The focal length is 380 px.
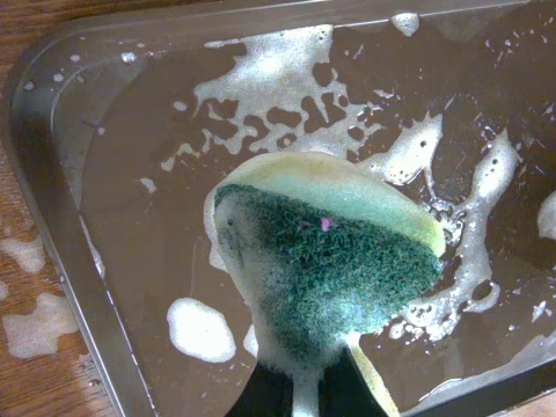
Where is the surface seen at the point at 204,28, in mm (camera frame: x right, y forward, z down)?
(-34, 179, -84)

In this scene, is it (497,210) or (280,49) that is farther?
(497,210)

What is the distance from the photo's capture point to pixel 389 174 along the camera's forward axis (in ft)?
0.712

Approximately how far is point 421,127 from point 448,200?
2.04 inches

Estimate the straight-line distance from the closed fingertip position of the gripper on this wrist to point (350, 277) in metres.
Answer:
0.029

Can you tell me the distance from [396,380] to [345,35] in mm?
230

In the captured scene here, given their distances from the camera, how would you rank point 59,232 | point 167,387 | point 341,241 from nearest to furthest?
point 341,241, point 59,232, point 167,387

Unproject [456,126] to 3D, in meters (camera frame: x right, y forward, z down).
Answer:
(0.108, 0.218, -0.049)

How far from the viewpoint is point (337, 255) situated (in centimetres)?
7.5

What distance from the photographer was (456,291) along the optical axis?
251 mm

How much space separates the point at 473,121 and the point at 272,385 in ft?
0.696

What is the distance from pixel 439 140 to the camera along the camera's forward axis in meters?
0.218

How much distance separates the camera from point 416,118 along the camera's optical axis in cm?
21.1

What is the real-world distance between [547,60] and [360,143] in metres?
0.132

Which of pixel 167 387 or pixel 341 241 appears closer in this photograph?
pixel 341 241

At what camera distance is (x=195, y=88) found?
7.33 inches

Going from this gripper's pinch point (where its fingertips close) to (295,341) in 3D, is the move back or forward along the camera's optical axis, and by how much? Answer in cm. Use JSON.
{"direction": "back", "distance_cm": 1.8}

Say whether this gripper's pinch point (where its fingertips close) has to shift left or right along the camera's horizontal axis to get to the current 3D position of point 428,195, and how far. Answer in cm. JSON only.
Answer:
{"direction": "right", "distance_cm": 8.6}

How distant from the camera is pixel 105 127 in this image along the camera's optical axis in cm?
18.4

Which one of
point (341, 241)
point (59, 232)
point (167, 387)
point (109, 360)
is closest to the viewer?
point (341, 241)

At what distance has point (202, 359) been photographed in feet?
0.745

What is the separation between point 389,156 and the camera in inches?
8.45

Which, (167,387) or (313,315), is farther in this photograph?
(167,387)

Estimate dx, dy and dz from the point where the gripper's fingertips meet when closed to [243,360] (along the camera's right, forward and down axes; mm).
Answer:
(-28, 138, 60)

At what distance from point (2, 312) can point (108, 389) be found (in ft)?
0.216

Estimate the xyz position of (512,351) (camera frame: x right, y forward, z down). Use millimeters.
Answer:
(184, 279, 113)

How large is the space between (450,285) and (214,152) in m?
0.179
